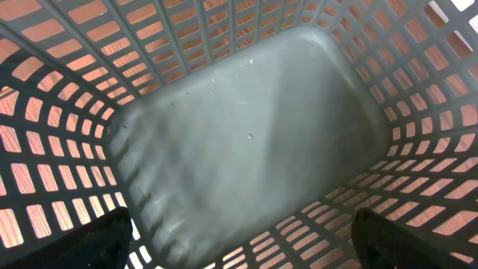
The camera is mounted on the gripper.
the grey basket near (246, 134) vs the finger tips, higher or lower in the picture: higher
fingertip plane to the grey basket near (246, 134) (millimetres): 203
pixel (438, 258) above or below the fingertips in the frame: below
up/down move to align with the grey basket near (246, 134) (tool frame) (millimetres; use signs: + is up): -62
